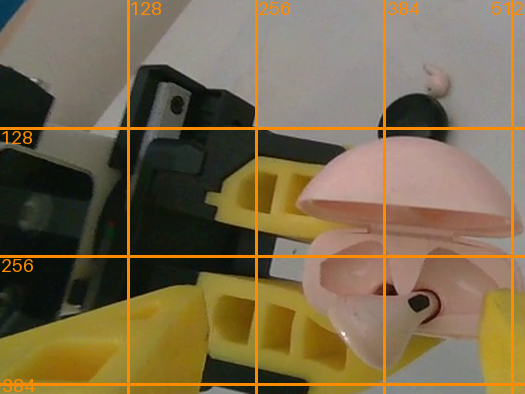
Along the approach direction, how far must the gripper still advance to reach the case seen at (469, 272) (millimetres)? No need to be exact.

15 mm

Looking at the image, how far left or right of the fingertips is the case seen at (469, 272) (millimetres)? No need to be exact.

right by 27 mm

